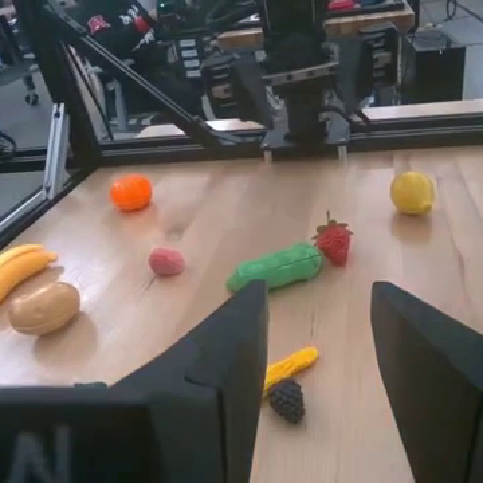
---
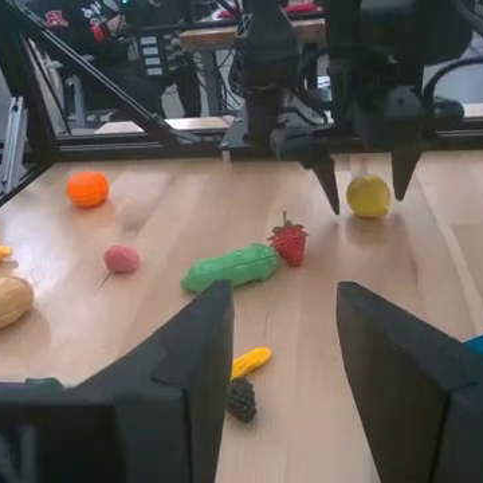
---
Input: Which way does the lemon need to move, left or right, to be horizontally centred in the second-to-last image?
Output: Left
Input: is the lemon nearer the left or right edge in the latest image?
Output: Right
